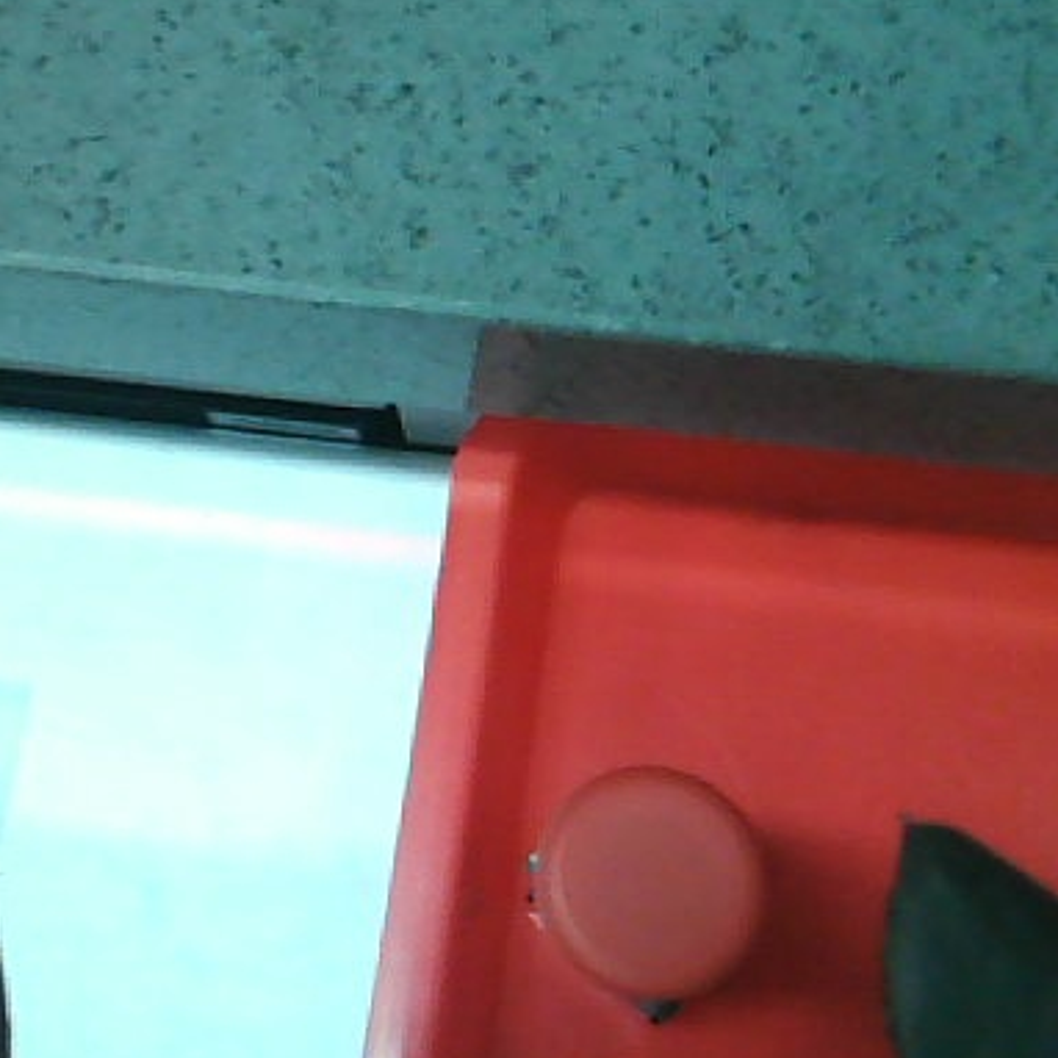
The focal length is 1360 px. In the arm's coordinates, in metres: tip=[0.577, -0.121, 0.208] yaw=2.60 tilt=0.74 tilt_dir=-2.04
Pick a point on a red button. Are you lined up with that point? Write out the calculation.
Red button: pixel (646, 890)
Where the gripper would land if lowered vertically: (527, 1054)
Offset right in the image: about 0.024 m
Offset up in the image: about 0.022 m
Image right, in the arm's axes = (cos(yaw), sin(yaw)) = (cos(2.60), sin(2.60)) = (-0.857, 0.516)
Image up, in the arm's axes = (-sin(yaw), cos(yaw)) = (-0.516, -0.857)
Move = offset right * image right + offset up * image up = 0.024 * (-0.857, 0.516) + 0.022 * (-0.516, -0.857) = (-0.032, -0.006) m
Goal = tip + move = (0.577, -0.121) + (-0.032, -0.006) = (0.545, -0.127) m
Length of the move = sqrt((-0.032)^2 + (-0.006)^2) = 0.033 m
Lined up (within 0.02 m)? 0.033 >= 0.02, so no
